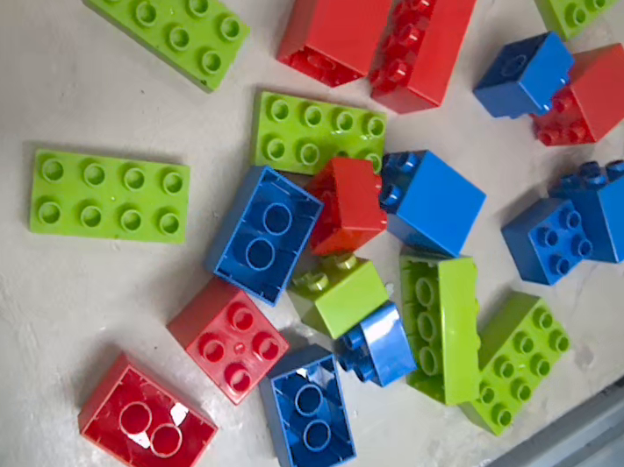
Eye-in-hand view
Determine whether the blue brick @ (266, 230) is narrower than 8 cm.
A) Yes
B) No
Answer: A) Yes
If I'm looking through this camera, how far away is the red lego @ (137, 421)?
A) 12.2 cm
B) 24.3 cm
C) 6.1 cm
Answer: B) 24.3 cm
